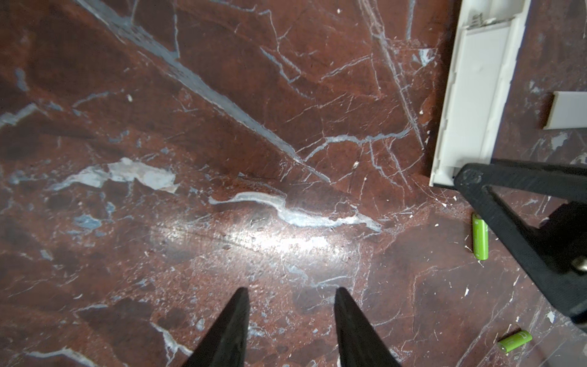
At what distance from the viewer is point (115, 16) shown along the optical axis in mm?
92

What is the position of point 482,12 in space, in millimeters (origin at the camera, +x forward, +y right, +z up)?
(119, 110, 92)

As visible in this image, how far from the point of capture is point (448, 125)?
0.436 ft

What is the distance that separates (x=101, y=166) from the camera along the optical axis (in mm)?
104

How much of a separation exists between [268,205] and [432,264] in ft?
0.536

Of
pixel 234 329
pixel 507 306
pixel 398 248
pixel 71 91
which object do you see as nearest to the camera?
pixel 234 329

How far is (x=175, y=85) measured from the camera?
4.09 inches

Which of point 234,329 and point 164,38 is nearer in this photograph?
point 234,329

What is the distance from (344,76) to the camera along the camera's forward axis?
0.409 feet

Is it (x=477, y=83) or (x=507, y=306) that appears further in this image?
(x=507, y=306)

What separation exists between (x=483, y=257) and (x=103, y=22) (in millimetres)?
308

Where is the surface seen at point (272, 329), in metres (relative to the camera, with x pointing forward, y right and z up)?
(0.158, -0.015, -0.105)

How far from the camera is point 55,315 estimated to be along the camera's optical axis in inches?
4.55

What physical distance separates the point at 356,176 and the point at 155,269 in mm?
139

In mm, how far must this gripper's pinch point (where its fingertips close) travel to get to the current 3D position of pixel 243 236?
53

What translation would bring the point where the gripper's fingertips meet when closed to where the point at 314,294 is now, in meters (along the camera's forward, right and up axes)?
(0.066, 0.018, -0.031)

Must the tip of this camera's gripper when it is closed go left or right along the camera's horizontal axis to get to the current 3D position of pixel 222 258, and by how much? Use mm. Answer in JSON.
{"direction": "left", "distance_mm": 44}

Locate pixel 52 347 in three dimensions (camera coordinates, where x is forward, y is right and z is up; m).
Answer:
(0.120, -0.140, -0.090)

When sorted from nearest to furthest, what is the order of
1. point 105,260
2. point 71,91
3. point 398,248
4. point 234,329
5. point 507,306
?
point 234,329
point 71,91
point 105,260
point 398,248
point 507,306

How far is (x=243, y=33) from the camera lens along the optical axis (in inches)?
4.17

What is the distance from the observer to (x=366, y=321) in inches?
2.84

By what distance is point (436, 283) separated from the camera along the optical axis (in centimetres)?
19.5

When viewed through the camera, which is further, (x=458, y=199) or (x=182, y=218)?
(x=458, y=199)

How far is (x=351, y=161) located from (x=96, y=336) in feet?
0.621

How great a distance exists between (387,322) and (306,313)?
8.6cm

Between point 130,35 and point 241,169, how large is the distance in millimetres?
77

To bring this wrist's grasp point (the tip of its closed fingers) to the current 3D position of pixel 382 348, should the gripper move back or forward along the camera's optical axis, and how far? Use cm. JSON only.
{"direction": "back", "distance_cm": 3.3}
